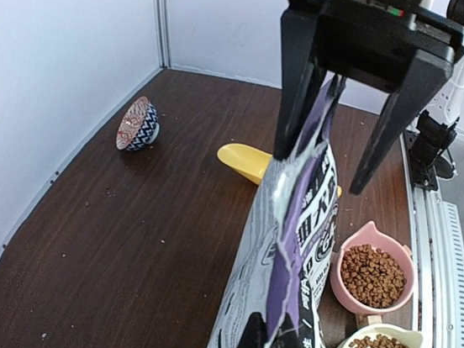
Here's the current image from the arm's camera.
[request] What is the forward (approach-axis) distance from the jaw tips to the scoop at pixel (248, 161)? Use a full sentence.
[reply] Counting only the direction the gripper points, the scoop at pixel (248, 161) is ahead of the jaw tips by 39.2 centimeters.
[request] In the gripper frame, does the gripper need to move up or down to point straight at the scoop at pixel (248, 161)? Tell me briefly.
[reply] Move down.
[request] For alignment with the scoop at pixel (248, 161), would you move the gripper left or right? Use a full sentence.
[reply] To bring the tool in line with the scoop at pixel (248, 161), nudge it left.
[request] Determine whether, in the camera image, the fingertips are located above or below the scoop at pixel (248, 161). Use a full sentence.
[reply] In the camera image, the fingertips are below the scoop at pixel (248, 161).
